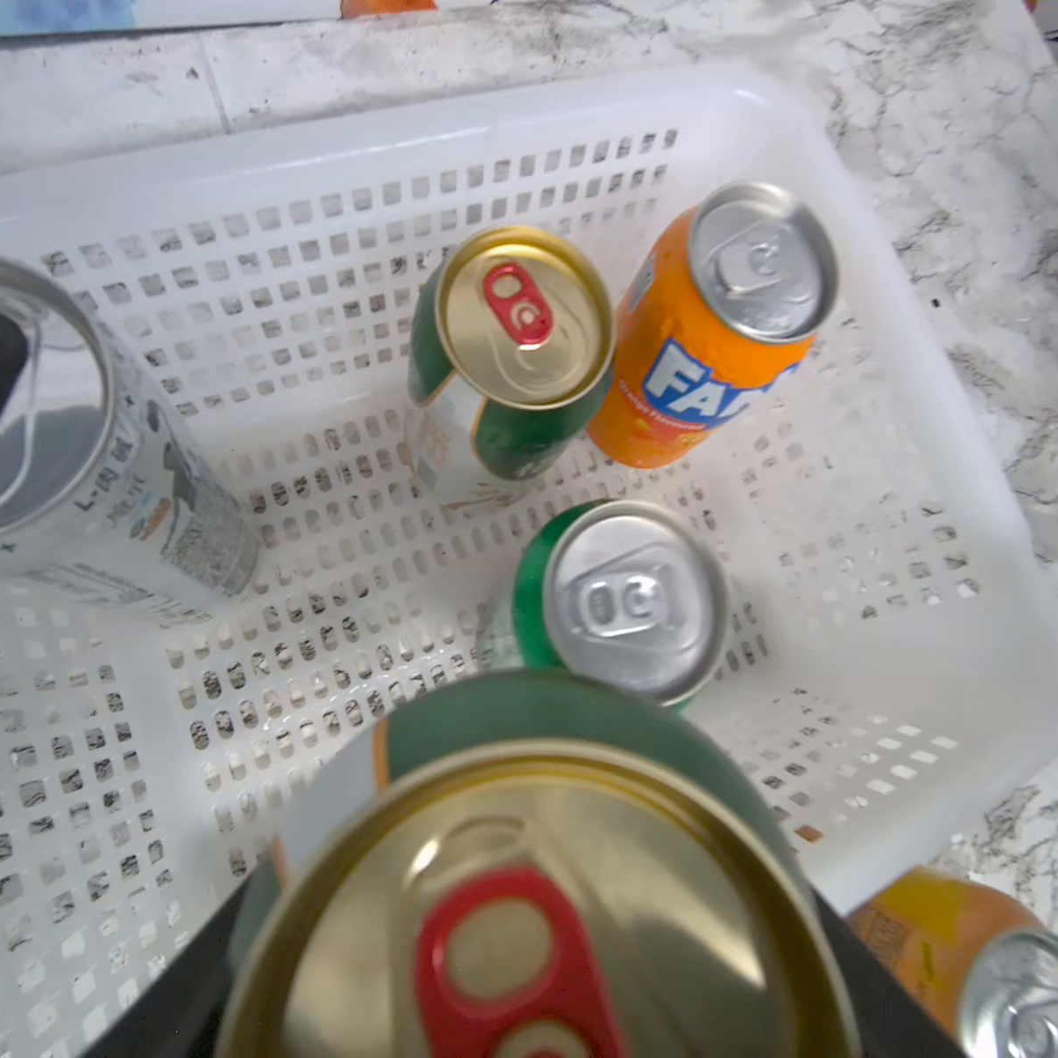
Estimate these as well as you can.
Query: How wide should I open the fingers to get around the orange Fanta can near (x=733, y=292)?
Result: 0.057 m.
